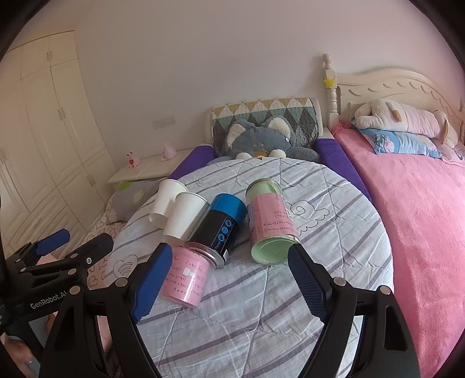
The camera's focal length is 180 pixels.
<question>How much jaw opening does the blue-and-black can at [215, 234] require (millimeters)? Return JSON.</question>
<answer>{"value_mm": 54}</answer>
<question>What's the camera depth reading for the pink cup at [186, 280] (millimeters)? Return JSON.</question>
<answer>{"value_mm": 193}</answer>
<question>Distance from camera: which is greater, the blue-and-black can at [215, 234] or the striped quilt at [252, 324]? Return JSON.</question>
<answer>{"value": "blue-and-black can"}</answer>
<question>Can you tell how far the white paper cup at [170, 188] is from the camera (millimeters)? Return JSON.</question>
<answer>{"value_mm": 355}</answer>
